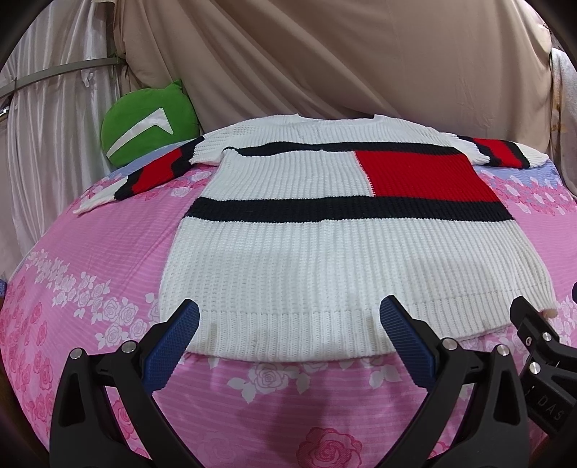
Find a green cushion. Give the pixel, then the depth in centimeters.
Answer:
[147, 129], 52.2 centimeters

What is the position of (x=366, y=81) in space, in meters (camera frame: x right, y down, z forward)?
(0.195, -0.382, 0.430)

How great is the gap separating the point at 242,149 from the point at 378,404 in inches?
15.46

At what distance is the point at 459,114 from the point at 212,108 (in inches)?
28.23

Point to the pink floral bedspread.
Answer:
(90, 270)

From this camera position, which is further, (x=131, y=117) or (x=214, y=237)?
(x=131, y=117)

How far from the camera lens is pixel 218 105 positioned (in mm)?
560

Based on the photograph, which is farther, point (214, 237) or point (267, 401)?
point (214, 237)

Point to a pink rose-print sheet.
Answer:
(90, 252)

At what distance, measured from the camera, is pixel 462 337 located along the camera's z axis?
0.10 m

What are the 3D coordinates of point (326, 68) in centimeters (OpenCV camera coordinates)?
(9.8, -41.7, 43.4)

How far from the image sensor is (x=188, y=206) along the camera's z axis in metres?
0.27

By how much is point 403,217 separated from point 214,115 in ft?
2.04

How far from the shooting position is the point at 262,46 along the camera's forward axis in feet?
1.38

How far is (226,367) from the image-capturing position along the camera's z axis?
119 mm

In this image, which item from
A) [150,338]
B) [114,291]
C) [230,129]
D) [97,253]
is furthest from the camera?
[230,129]

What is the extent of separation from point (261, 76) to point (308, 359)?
636 millimetres

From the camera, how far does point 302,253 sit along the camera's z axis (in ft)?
0.61

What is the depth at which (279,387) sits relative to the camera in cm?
10.8

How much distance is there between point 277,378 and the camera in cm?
11.2
